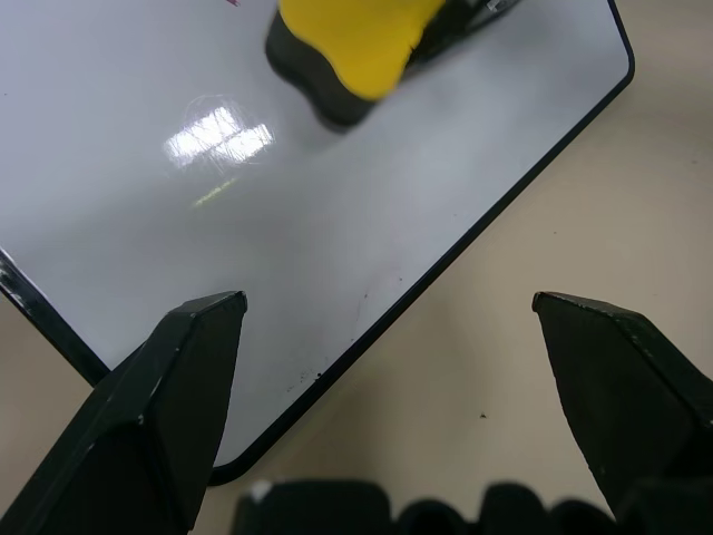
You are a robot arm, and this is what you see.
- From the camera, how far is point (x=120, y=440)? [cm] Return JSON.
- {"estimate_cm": 5.8}
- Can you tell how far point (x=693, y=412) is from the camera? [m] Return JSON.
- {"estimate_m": 0.060}
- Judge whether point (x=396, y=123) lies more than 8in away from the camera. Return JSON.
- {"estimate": false}
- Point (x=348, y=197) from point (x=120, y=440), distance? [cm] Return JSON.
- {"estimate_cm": 9.5}
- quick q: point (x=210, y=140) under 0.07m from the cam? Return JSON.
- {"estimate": false}
